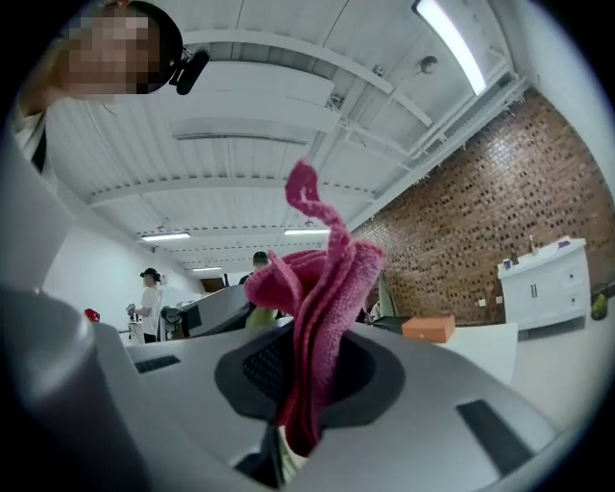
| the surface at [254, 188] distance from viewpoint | 2.1 meters |
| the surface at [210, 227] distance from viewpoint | 3.1 meters |
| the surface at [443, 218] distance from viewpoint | 1.7 meters |
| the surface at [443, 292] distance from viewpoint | 1.7 meters |
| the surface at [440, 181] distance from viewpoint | 1.6 meters |
